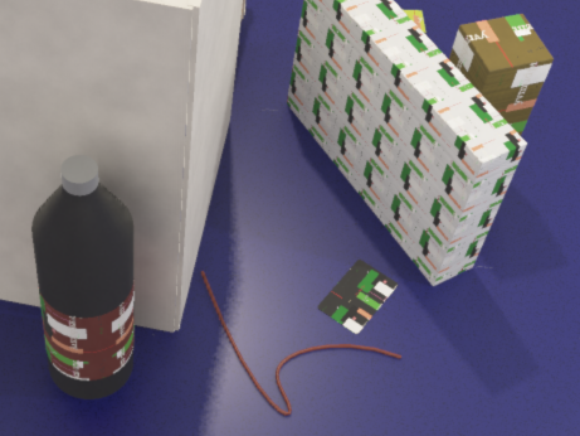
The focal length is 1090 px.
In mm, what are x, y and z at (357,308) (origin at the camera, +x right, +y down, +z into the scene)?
(75, 99, 1202)

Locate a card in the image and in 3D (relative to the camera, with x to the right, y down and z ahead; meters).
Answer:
(357, 296), at (0.075, 0.087, 1.211)

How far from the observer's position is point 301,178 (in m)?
1.307

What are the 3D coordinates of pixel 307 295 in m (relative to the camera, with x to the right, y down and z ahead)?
(0.019, 0.085, 1.205)

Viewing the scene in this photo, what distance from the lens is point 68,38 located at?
33.12 inches

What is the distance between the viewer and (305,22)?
1.260 m

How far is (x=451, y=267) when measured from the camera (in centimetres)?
122.0

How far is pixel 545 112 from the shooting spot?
1420 mm

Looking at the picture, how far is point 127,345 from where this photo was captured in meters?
1.061

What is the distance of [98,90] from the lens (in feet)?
2.892

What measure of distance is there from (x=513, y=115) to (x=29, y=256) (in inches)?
21.53

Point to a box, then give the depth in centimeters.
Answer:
(399,120), 116.4 centimeters

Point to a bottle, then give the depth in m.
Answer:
[86,282], 0.931 m

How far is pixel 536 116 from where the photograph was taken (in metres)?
1.414
